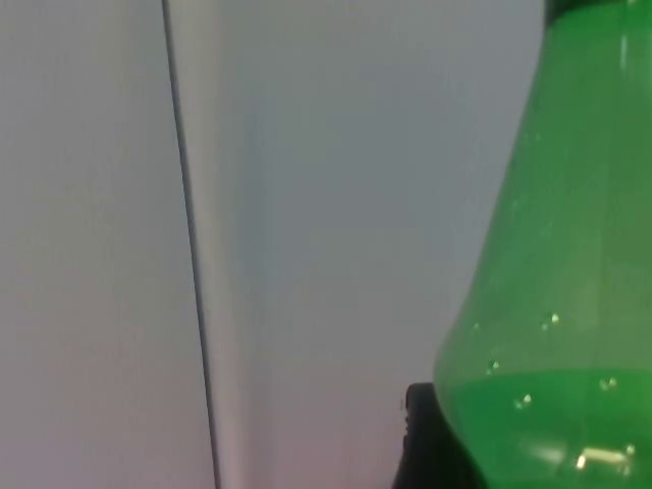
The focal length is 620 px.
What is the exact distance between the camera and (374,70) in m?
0.275

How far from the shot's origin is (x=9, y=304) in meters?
0.211

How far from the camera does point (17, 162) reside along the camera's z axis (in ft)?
0.665

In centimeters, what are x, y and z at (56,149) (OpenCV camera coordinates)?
(-9.1, -3.5, 20.9)

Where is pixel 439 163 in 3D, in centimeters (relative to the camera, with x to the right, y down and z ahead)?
(5.5, -4.6, 31.1)

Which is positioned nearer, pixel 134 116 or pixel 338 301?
pixel 134 116

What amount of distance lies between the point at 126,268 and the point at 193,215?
0.104 feet

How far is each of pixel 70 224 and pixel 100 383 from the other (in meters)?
0.062

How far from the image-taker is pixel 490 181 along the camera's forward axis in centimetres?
33.4

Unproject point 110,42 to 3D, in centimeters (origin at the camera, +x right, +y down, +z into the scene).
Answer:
(-7.4, -7.2, 21.2)

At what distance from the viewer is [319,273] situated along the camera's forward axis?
0.283 meters

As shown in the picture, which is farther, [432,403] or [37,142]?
[37,142]

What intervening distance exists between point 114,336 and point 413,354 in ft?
0.522

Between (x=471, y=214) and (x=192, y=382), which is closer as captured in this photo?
(x=192, y=382)

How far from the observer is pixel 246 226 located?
0.257 metres

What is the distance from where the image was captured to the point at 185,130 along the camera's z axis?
233 millimetres

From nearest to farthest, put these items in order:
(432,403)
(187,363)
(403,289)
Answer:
(432,403) < (187,363) < (403,289)

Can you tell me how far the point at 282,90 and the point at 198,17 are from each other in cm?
4.2

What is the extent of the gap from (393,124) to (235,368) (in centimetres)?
13.1

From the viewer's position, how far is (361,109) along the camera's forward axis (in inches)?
10.87

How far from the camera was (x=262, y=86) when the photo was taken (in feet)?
0.811

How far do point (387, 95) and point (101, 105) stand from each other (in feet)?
0.413

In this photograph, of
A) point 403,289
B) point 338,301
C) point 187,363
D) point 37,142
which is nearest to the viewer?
point 37,142
